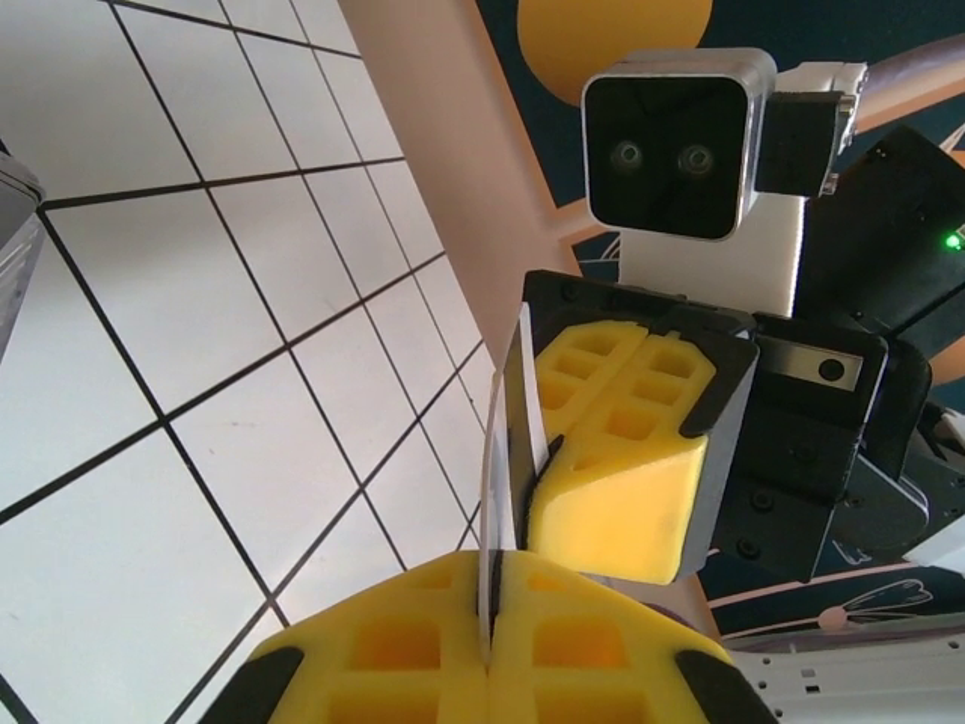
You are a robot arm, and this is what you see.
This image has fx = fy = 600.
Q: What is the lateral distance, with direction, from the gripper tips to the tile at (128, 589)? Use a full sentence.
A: I need to move sideways to line up with the tile at (128, 589), and the move is 13.8 cm to the left.
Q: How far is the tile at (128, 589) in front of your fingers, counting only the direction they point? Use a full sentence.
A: Counting only the direction the gripper points, the tile at (128, 589) is ahead of the jaw tips by 9.7 cm.
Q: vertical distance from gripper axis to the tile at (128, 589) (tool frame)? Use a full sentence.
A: In the end effector frame, the vertical misalignment between the approach axis and the tile at (128, 589) is 10.7 cm down.
